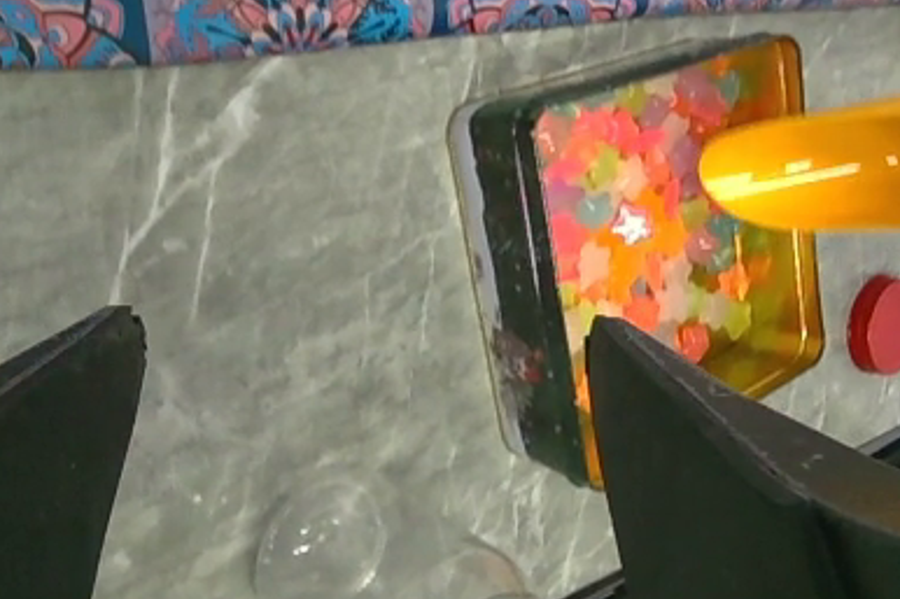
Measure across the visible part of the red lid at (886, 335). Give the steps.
Physical size ≈ 6.3 cm
Endpoints: (886, 276), (886, 374)
Size in pixels = 374 - 276 = 98 px
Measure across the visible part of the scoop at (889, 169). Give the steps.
Physical size ≈ 5.4 cm
Endpoints: (887, 99), (892, 227)
Size in pixels = sqrt((892 - 887)^2 + (227 - 99)^2) = 128 px
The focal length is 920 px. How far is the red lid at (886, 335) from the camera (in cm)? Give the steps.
Depth = focal length * physical size / size in pixels = 920 * 6.3 / 98 = 59.1 cm
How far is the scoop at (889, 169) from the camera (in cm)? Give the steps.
Depth = focal length * physical size / size in pixels = 920 * 5.4 / 128 = 38.8 cm
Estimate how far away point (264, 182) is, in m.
0.350
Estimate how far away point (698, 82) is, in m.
0.450
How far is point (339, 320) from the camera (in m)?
0.374
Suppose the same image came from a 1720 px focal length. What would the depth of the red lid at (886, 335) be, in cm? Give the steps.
Depth = focal length * physical size / size in pixels = 1720 * 6.3 / 98 = 110.6 cm
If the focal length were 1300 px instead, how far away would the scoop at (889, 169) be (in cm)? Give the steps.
Depth = focal length * physical size / size in pixels = 1300 * 5.4 / 128 = 54.8 cm
